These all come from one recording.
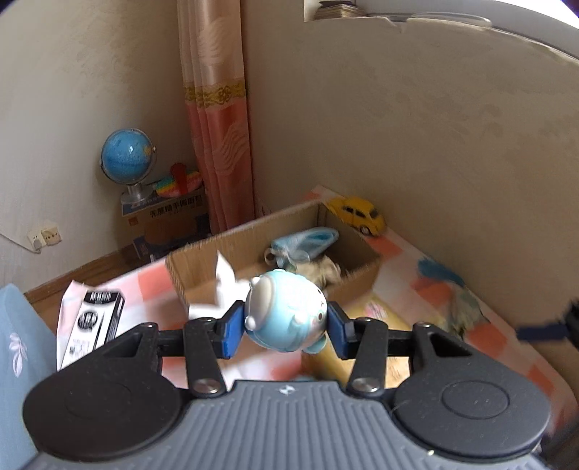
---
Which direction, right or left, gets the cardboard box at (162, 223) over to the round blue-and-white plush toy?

right

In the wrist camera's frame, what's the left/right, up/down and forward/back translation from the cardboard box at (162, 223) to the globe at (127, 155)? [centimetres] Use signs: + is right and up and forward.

[-7, +22, -16]

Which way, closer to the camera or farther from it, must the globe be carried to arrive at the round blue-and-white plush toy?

closer

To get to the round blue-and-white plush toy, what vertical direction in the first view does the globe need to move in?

down

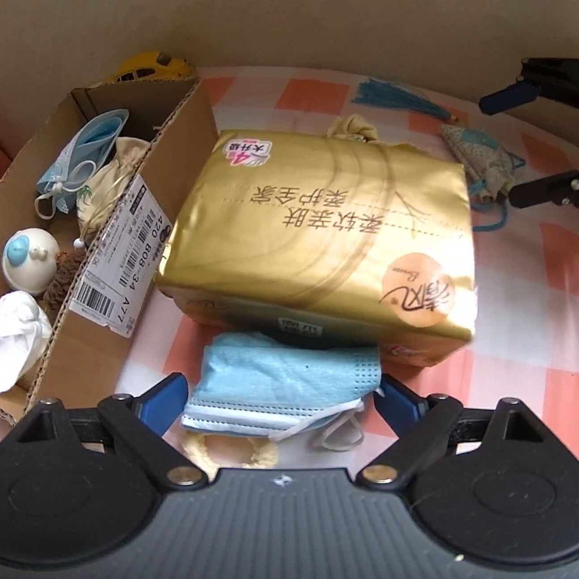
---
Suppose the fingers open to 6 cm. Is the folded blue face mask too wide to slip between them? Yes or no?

No

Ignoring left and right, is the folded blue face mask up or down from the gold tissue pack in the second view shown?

down

